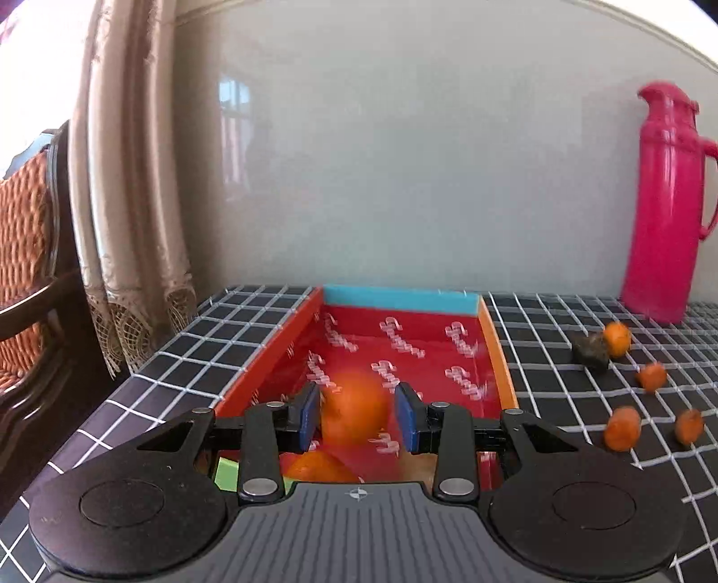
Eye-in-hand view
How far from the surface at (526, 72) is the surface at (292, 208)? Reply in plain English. Measured point to point, the surface at (292, 208) and the surface at (526, 72) are 435 mm apart.
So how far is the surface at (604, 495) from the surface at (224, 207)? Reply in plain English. In the real scene, the surface at (604, 495) and the surface at (224, 207) are separated by 597 mm, point to point.
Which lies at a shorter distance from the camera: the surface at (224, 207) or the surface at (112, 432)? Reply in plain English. When the surface at (224, 207) and the surface at (112, 432) are compared by distance to the camera, the closer is the surface at (112, 432).
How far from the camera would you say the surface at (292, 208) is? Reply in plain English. The distance from the camera to the surface at (292, 208) is 511 mm.
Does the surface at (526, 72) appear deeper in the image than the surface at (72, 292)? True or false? False.
